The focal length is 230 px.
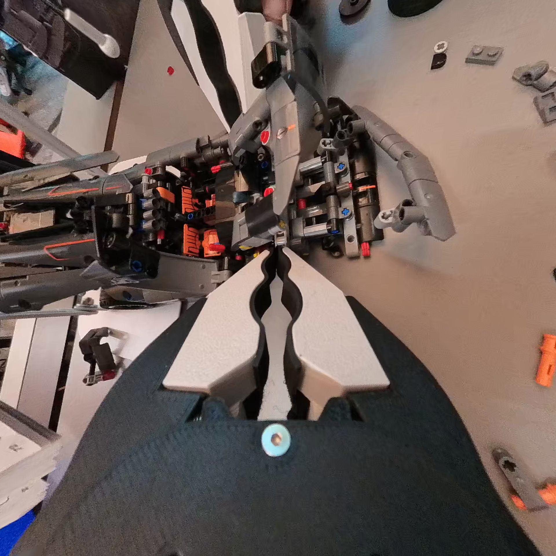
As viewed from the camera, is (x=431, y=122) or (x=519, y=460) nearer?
(x=519, y=460)

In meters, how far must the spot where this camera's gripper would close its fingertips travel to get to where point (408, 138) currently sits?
0.116

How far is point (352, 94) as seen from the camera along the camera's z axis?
0.176 meters

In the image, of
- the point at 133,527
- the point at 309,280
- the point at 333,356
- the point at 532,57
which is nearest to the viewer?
the point at 133,527

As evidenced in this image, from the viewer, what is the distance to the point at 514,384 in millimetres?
118

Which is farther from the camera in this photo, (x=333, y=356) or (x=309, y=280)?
(x=309, y=280)

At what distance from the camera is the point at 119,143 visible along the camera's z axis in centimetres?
30.8

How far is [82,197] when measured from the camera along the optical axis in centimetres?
15.8

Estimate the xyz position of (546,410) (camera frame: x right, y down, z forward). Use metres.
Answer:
(0.129, 0.064, 0.112)

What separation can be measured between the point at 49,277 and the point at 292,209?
167 mm

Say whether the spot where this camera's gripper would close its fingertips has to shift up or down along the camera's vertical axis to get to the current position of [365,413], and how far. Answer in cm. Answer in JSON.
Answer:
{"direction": "down", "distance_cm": 4.9}

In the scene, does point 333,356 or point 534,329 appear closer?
point 333,356

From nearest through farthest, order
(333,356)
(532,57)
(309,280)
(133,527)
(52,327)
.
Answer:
(133,527)
(333,356)
(309,280)
(532,57)
(52,327)

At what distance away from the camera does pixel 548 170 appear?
123mm

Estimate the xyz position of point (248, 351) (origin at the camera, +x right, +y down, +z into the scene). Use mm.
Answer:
(-9, 23, 73)

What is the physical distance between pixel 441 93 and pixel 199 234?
0.612ft

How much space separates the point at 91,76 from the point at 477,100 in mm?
448

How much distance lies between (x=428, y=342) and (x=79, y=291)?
222mm

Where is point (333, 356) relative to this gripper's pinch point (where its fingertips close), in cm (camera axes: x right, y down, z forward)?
(1.7, 3.9, -8.0)

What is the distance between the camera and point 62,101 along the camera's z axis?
214.5 centimetres

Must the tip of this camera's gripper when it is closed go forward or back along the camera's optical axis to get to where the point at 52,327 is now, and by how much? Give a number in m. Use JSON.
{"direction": "forward", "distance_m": 0.169}

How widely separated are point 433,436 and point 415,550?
0.023 m

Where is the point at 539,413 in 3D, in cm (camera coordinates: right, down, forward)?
(12.6, 6.5, 11.3)

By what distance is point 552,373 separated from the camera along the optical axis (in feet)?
0.358

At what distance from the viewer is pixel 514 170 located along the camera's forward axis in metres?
0.129

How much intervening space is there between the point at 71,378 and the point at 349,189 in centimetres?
37.1

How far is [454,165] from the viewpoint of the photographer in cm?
14.2
